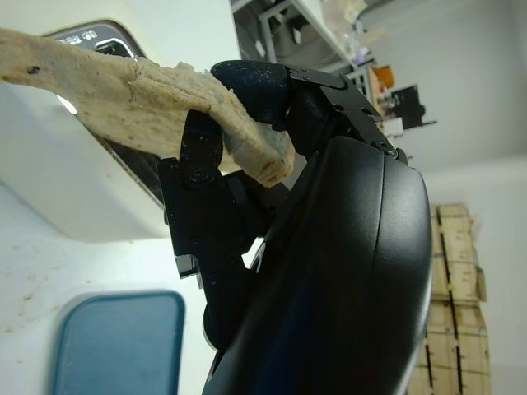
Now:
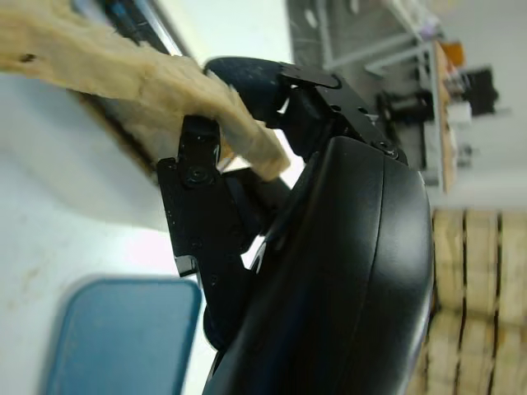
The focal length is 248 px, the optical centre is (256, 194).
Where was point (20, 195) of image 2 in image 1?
[11, 225]
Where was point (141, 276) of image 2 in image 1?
[128, 293]
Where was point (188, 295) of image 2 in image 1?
[174, 309]
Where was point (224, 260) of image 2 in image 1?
on the gripper
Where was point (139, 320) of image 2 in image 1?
[130, 334]
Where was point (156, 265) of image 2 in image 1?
[141, 282]
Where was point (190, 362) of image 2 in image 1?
[181, 371]
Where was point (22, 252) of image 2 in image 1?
[17, 278]
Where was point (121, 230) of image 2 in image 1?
[107, 251]
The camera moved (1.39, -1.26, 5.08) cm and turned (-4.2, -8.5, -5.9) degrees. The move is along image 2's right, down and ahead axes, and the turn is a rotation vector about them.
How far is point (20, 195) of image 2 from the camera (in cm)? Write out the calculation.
Same point in image 1: (11, 225)
Lens distortion: small
Corrected for the turn = (11, 225) rotated by (4.2, 8.5, 5.9) degrees = (75, 184)
Disparity in x = 75 - 20 = 55 px
Pixels from centre = 75 - 256 = -181 px
Depth = (focal length · move right - pixels from centre · move ahead) / disparity = (248 · 1.39 - (-181) · 5.08) / 55 = (344.72 - (-919.48)) / 55 = 1264.2 / 55 = 23.0 cm
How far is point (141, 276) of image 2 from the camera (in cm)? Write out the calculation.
Same point in image 1: (128, 293)
Lens distortion: small
Corrected for the turn = (128, 293) rotated by (4.2, 8.5, 5.9) degrees = (166, 256)
Disparity in x = 166 - 141 = 25 px
Pixels from centre = 166 - 256 = -90 px
Depth = (focal length · move right - pixels from centre · move ahead) / disparity = (248 · 1.39 - (-90) · 5.08) / 25 = (344.72 - (-457.2)) / 25 = 801.92 / 25 = 32.1 cm
